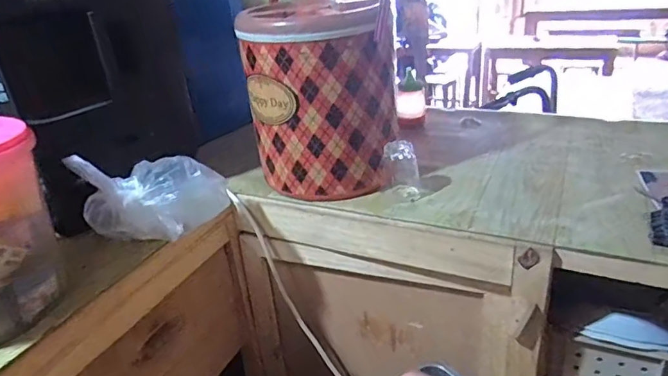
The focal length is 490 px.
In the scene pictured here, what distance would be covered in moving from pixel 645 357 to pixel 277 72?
0.75 metres

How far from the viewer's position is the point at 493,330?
0.83 m

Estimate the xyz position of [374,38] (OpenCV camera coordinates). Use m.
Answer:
(0.066, -0.244, 0.805)

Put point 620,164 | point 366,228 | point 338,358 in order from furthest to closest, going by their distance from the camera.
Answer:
1. point 338,358
2. point 620,164
3. point 366,228

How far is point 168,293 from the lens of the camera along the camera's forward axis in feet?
2.81

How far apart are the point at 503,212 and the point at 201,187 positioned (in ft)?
1.67

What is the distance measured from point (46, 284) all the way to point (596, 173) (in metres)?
0.93

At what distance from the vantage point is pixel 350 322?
997 millimetres

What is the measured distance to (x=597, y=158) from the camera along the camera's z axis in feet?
3.21

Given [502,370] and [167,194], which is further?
[502,370]

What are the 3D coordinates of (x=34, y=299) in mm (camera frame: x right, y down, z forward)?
(-398, 149, 658)

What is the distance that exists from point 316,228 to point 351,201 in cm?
8.5

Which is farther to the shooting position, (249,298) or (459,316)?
(249,298)

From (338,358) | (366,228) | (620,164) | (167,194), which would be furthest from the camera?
(338,358)

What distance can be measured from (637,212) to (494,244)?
0.794 feet

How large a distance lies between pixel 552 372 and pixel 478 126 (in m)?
0.54

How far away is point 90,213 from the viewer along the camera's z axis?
75.3 cm

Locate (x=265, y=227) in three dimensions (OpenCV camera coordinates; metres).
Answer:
(-0.132, 0.077, 0.958)

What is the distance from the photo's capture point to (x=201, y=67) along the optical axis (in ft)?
4.02

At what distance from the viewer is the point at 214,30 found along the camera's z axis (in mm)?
1193

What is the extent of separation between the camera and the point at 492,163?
0.97 metres

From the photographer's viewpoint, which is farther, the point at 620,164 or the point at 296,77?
the point at 620,164

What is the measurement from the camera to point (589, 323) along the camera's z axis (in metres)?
0.82
